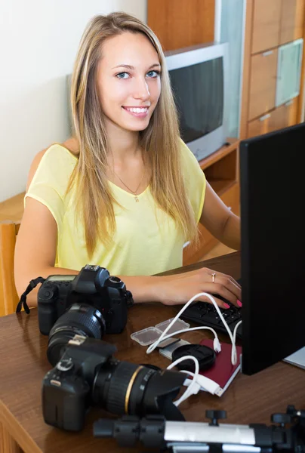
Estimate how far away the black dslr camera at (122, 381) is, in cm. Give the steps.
Endpoints: (43, 381), (184, 381)
Real span ≈ 20.4 cm
Span in the image = 184 − 43 = 141 px
Focal length ≈ 620 px
Depth = focal length × real span ÷ span in the image = 620 × 20.4 ÷ 141 = 89.7 cm
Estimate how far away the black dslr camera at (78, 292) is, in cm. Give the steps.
Endpoints: (37, 300), (132, 300)
Real span ≈ 17.3 cm
Span in the image = 132 − 37 = 95 px
Depth = focal length × real span ÷ span in the image = 620 × 17.3 ÷ 95 = 112.9 cm
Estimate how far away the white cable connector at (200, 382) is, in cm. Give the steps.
Endpoints: (185, 380), (222, 392)
Real span ≈ 6.1 cm
Span in the image = √((222 − 185)² + (392 − 380)²) = 39 px
Depth = focal length × real span ÷ span in the image = 620 × 6.1 ÷ 39 = 97.0 cm
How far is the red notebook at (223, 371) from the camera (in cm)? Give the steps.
Endpoints: (220, 343), (220, 396)
Real span ≈ 8.9 cm
Span in the image = 396 − 343 = 53 px
Depth = focal length × real span ÷ span in the image = 620 × 8.9 ÷ 53 = 104.1 cm
